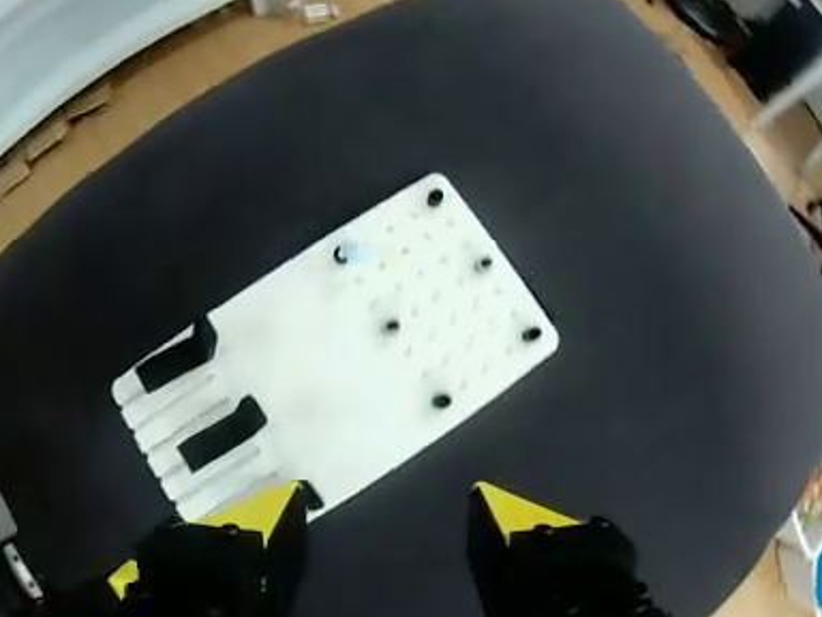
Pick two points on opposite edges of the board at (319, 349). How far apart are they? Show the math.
Physical size ~ 16.0 cm
Edge pixels: (268, 272), (397, 465)
Size in pixels = sqrt((397 - 268)**2 + (465 - 272)**2) = 232 px
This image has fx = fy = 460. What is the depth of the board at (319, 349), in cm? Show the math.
Distance = focal length * physical size / size in pixels = 460 * 16.0 / 232 = 31.7 cm
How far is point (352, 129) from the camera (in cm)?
33.9
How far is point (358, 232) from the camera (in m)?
0.32
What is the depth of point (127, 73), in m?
1.12
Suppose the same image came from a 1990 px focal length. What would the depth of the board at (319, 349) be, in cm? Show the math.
Distance = focal length * physical size / size in pixels = 1990 * 16.0 / 232 = 137.2 cm
